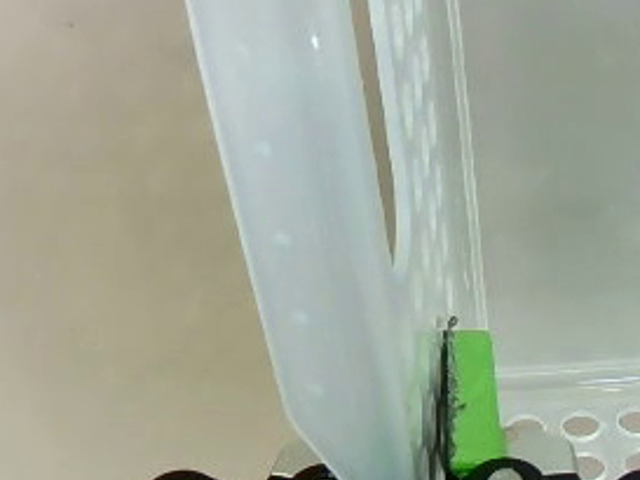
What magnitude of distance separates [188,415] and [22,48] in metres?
0.11

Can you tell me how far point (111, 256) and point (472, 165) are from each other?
9.3 centimetres

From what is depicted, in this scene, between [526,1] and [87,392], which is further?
[87,392]

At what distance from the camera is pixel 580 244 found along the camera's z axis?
18.0 centimetres

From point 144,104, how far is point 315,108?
107 mm

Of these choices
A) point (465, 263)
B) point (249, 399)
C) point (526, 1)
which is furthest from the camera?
point (249, 399)

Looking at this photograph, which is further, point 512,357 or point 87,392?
point 87,392

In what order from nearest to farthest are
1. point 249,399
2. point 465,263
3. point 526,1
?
1. point 526,1
2. point 465,263
3. point 249,399

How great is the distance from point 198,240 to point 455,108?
0.07m

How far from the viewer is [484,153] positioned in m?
0.17

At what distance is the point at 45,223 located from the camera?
8.28 inches

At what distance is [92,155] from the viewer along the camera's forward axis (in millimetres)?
196

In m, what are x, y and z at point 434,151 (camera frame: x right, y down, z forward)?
(0.022, -0.017, 0.163)

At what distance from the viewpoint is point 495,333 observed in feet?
0.64

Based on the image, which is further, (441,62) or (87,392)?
(87,392)

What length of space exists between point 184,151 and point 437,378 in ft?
0.27

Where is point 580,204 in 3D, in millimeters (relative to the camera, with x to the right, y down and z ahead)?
(55, -7, 175)

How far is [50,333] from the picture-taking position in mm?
229

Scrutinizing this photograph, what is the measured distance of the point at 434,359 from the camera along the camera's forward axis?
140 millimetres

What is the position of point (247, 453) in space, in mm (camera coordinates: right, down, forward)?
(-21, 60, 233)

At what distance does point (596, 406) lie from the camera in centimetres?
18.9

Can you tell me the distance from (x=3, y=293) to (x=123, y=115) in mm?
73

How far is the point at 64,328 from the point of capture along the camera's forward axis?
22.7 cm
